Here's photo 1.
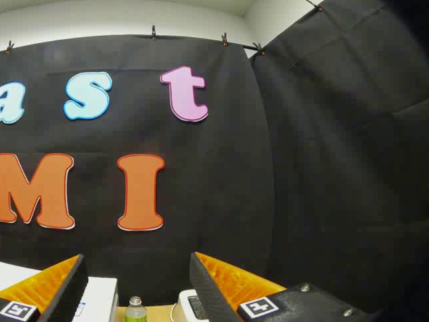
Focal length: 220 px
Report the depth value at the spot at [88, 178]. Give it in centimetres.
59.6
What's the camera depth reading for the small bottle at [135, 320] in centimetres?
36.3
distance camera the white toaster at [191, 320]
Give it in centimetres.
35.7
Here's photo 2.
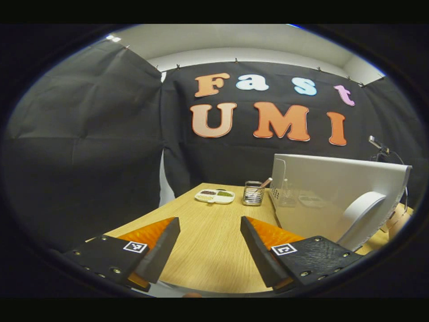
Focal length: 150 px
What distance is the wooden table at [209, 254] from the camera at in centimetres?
24.8
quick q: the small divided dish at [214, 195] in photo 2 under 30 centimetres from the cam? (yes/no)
No.
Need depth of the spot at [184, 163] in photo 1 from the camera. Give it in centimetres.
73.8
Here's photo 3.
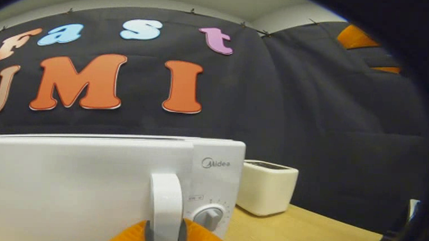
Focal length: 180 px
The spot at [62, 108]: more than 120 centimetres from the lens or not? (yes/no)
No.
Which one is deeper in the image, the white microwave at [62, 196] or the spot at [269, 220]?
spot at [269, 220]
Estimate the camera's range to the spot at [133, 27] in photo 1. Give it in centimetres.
103.8
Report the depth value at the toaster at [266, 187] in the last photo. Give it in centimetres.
35.8
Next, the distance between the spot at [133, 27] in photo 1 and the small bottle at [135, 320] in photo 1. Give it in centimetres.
160.4
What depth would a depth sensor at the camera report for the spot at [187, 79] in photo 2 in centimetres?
101.5
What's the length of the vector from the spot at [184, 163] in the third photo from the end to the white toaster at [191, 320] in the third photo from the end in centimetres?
55.7
